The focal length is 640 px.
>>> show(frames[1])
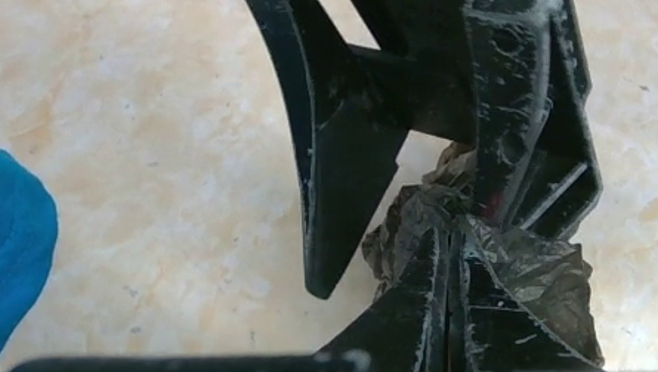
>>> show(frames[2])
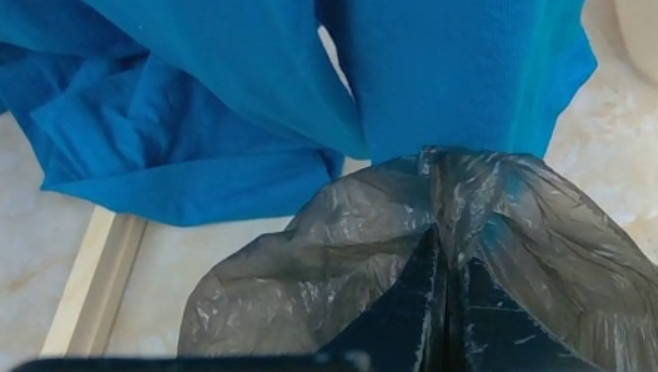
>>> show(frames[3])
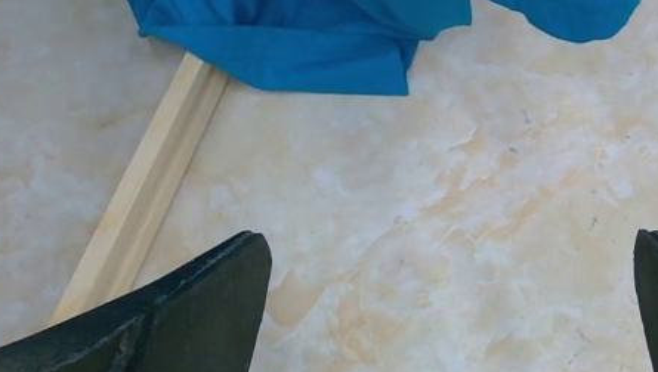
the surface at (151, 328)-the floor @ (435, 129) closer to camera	The surface at (151, 328).
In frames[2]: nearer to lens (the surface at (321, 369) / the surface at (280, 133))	The surface at (321, 369).
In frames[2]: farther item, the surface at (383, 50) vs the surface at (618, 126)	The surface at (618, 126).
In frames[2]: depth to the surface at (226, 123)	16.5 in.
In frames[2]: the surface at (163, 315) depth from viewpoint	15.8 in.
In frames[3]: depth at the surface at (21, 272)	16.2 in.
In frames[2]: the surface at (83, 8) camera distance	14.7 in.
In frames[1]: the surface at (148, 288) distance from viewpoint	16.5 in.
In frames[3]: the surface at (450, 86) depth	16.5 in.
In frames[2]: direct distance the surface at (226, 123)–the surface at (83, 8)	4.0 in.
